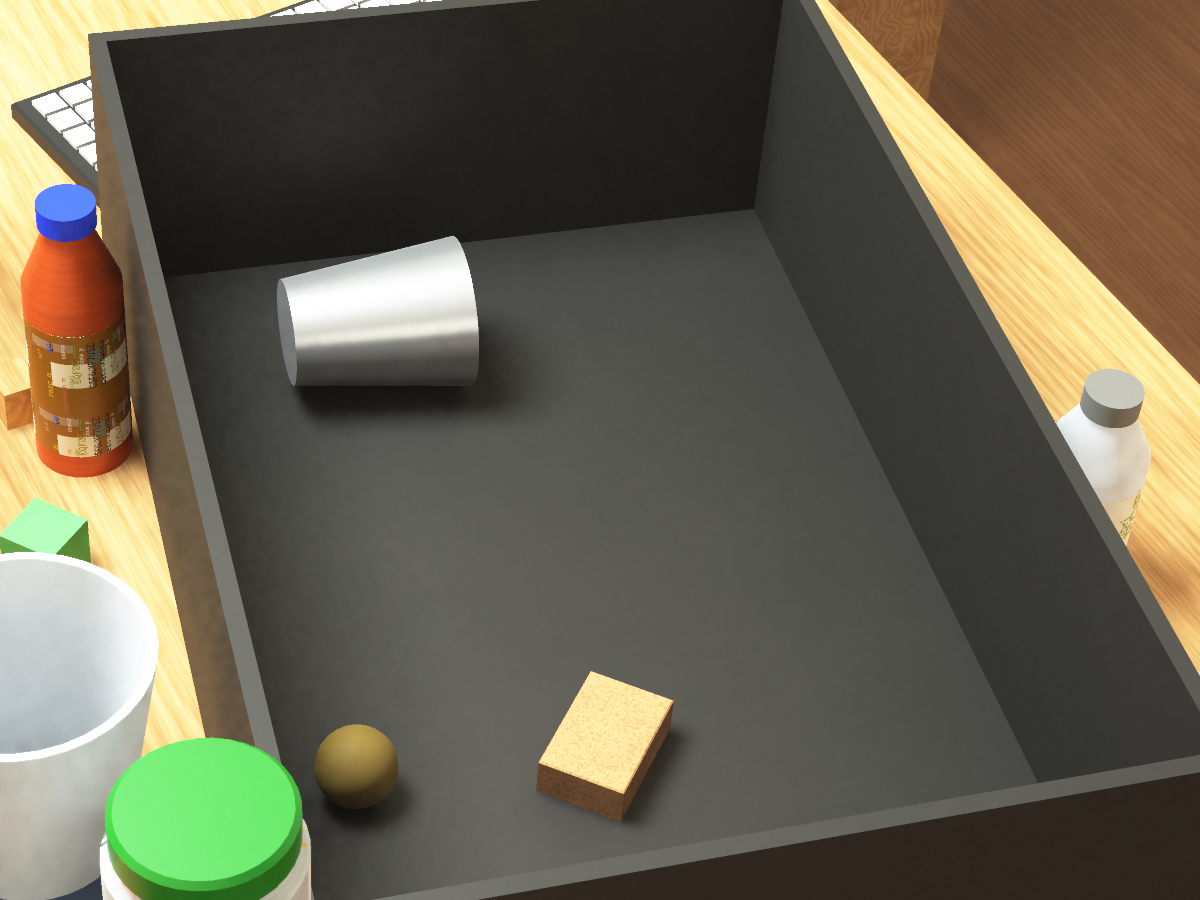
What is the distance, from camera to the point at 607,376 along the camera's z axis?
152.1 cm

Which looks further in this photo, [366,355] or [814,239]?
[814,239]

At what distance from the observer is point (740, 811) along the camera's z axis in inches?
51.15

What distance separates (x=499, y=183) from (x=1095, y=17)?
1.748m

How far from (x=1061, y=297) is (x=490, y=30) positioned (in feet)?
1.246

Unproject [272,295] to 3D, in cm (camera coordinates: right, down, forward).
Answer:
(-18.8, -8.9, 155.1)

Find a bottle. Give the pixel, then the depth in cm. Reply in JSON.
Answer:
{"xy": [76, 339], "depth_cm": 137.1}

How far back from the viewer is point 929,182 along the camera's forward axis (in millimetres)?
1679

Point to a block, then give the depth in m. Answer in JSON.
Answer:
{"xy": [15, 393], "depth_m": 1.445}

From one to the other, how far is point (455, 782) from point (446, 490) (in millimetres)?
201

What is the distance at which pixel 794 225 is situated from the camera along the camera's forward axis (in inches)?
61.89

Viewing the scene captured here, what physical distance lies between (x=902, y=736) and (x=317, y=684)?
11.48 inches

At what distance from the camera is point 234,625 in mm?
1138

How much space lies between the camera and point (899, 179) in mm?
1399

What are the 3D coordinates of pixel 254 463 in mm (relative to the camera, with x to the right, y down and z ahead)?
(-186, 7, 1450)

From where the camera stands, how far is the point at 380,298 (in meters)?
1.445

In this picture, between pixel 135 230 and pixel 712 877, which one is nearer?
pixel 712 877

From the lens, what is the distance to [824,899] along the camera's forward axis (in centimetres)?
110.7

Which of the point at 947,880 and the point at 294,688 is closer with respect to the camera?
the point at 947,880
